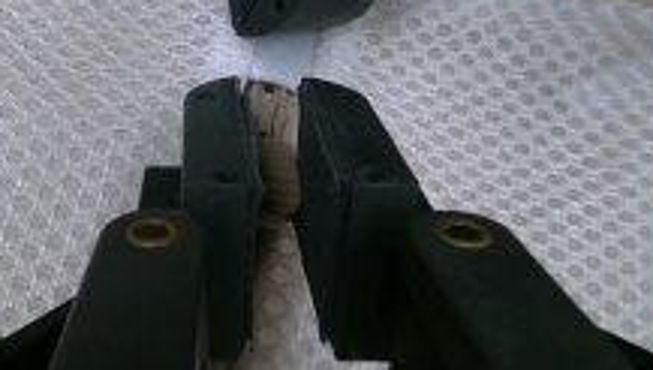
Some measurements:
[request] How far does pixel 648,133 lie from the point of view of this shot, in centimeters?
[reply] around 13.7 cm
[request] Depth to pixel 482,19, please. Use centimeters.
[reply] around 13.4 cm
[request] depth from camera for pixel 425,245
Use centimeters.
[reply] around 7.2 cm
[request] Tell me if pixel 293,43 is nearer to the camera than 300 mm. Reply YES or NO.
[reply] YES
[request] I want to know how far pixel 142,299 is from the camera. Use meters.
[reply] around 0.061 m
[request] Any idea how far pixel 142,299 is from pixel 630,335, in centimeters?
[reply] around 9.7 cm
